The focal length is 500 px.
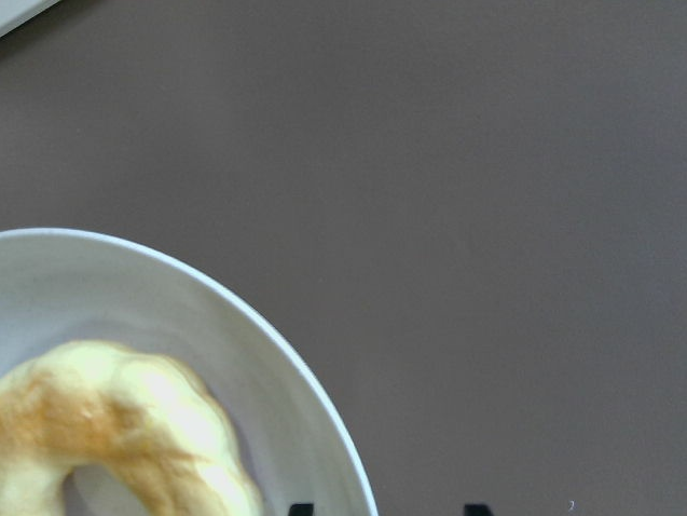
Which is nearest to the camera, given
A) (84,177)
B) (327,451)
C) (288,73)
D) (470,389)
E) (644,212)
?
(327,451)

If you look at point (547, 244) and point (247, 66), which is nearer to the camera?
point (547, 244)

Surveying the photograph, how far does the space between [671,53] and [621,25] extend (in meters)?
0.025

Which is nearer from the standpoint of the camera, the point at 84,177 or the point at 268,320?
the point at 268,320

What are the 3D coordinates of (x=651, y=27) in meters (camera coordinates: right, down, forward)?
(0.139, -0.104, 0.222)

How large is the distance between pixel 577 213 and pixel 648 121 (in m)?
0.050

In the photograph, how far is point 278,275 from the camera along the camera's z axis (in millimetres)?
278

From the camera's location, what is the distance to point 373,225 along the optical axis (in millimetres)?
261

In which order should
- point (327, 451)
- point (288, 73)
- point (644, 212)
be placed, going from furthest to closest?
point (288, 73), point (644, 212), point (327, 451)

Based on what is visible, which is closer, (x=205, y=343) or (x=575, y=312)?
(x=205, y=343)

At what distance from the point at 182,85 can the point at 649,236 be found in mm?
261

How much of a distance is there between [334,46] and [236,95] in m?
0.063

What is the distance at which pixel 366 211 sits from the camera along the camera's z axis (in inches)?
10.34

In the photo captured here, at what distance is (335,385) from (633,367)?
0.143 meters

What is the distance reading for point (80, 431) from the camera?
150 mm

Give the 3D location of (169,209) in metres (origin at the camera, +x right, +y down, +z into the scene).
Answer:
(-0.104, -0.029, 0.299)

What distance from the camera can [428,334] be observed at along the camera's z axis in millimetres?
253

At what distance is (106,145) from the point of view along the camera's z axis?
1.029 ft

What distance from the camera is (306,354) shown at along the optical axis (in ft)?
0.895

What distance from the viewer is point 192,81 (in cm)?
29.4

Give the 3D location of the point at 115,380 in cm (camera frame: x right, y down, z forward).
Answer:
(-6.8, 3.7, 15.0)

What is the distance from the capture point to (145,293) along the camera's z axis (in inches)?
6.59

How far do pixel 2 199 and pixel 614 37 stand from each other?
379 mm
